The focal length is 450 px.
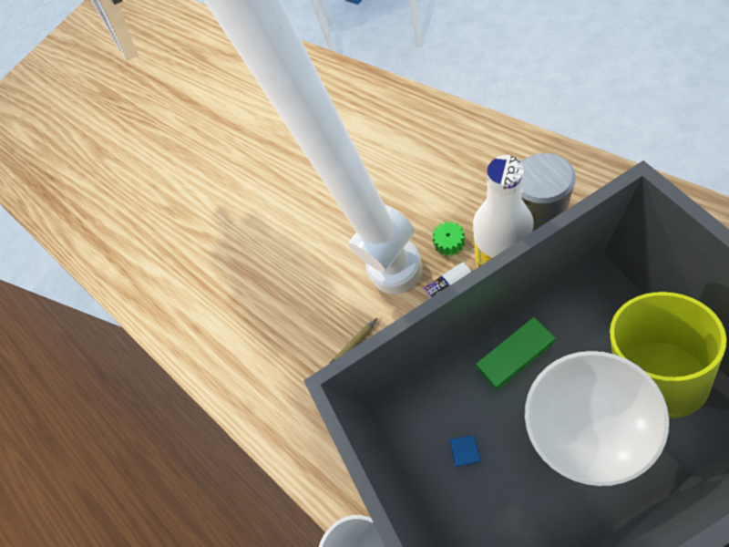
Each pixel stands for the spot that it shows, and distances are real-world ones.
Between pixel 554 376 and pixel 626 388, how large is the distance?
2.29 inches

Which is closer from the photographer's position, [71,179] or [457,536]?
[457,536]

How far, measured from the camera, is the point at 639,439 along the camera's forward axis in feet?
1.215

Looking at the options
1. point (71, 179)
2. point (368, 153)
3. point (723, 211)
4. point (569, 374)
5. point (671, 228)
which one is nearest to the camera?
point (569, 374)

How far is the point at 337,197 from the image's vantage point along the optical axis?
440 millimetres

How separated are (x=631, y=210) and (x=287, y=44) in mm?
373

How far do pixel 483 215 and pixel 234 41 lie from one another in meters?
0.270

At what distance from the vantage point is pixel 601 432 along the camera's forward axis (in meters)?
0.386

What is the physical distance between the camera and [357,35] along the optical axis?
2196 mm

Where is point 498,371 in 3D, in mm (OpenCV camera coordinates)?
(152, 111, 508)

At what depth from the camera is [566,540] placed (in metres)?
0.458

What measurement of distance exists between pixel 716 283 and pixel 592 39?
71.50 inches

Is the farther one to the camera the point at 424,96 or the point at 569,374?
the point at 424,96

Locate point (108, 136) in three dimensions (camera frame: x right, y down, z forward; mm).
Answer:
(-520, -279, 912)

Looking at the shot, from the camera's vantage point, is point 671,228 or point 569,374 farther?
point 671,228

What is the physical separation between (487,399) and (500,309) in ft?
0.354

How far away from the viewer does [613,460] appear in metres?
0.374

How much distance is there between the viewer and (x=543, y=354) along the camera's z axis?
21.01 inches

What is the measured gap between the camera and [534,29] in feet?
6.315

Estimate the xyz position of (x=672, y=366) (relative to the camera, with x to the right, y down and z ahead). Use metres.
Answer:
(0.313, 0.094, 0.456)

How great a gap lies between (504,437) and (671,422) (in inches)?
6.75

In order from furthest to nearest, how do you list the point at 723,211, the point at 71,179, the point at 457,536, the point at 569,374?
1. the point at 71,179
2. the point at 723,211
3. the point at 457,536
4. the point at 569,374

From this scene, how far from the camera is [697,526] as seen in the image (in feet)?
1.043
